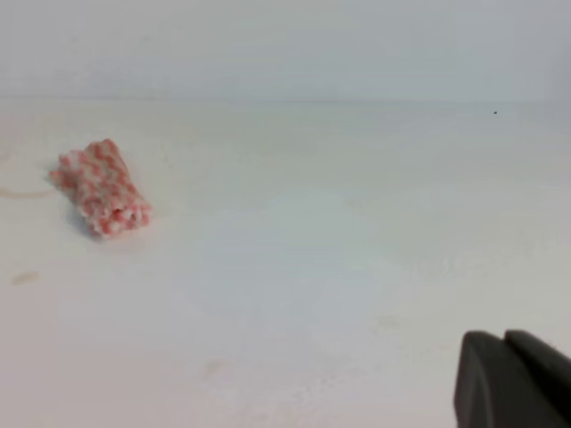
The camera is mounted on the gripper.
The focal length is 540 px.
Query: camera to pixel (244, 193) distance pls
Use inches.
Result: I'd estimate 18.8 inches.
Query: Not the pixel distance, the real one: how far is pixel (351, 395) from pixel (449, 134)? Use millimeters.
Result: Just about 371 millimeters.
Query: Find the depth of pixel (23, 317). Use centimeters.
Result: About 34.8 centimeters.
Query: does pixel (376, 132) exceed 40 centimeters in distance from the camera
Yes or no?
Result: yes
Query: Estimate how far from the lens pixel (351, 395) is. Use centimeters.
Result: Its depth is about 32.2 centimeters.
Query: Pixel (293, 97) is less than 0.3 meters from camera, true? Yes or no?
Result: no
